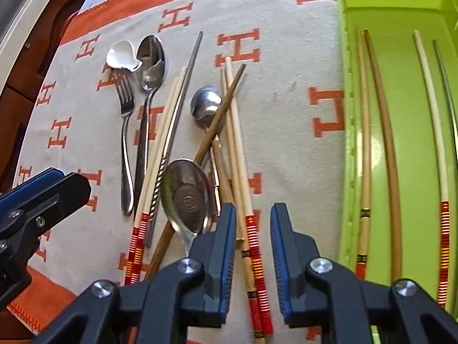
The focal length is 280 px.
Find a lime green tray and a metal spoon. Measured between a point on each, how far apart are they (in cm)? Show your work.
Lime green tray: at (390, 2), depth ≈ 22.6 cm
Metal spoon: at (186, 189), depth ≈ 20.8 cm
Difference in the image plane ≈ 25.1 cm
Depth difference = 22.6 - 20.8 = 1.8 cm
Straight-line distance = √(difference in the image plane² + depth difference²) = √(25.1² + 1.8²) = 25.2 cm
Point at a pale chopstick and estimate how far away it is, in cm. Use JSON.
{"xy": [443, 256], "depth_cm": 14.5}
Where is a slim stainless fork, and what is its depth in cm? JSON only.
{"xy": [119, 73], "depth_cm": 31.6}
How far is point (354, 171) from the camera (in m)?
0.179
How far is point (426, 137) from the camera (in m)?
0.181
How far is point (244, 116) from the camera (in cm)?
23.7
